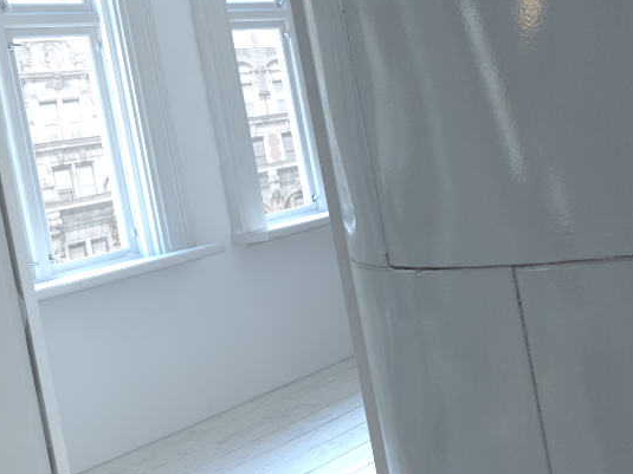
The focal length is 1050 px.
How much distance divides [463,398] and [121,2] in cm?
387

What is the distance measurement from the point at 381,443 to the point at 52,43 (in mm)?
3119

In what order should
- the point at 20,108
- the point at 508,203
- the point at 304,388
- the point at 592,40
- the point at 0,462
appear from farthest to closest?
the point at 304,388
the point at 20,108
the point at 0,462
the point at 508,203
the point at 592,40

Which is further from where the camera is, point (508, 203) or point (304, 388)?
point (304, 388)

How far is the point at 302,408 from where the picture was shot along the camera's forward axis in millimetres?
4488

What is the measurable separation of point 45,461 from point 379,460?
136 cm

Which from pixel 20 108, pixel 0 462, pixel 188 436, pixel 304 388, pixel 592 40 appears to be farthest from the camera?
pixel 304 388

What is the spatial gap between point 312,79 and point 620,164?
0.94 meters

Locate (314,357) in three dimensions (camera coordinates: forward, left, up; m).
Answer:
(5.18, 0.01, -0.59)

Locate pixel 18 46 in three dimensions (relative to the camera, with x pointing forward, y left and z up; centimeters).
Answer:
(408, 116, 74)

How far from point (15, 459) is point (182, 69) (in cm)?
245

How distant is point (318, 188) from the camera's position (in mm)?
5365

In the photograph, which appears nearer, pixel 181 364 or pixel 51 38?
pixel 51 38

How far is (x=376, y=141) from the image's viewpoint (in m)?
0.81

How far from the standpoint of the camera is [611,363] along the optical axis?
0.69 meters

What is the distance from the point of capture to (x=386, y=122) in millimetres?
794

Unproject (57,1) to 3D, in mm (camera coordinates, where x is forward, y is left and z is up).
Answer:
(4306, 1071, 973)

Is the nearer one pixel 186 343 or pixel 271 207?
pixel 186 343

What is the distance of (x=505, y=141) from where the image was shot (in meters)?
0.71

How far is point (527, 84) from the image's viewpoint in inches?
27.0

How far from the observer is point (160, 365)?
4.46m

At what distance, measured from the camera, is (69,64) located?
14.2 ft

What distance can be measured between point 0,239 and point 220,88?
2247 mm
